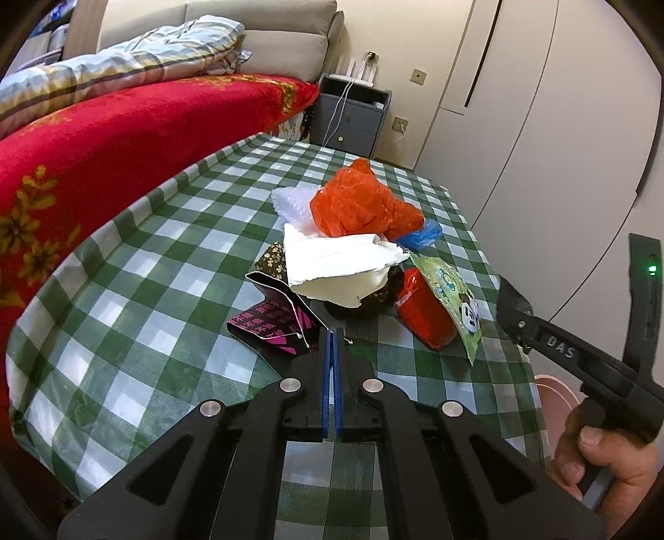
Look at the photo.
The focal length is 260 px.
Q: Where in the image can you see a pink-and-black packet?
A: (270, 328)
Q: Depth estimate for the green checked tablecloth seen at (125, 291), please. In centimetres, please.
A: 16.4 cm
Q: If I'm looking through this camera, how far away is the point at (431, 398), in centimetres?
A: 16.9 cm
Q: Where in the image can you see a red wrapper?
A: (423, 312)
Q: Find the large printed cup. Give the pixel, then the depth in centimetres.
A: Not found
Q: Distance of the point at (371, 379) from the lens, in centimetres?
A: 8.3 cm
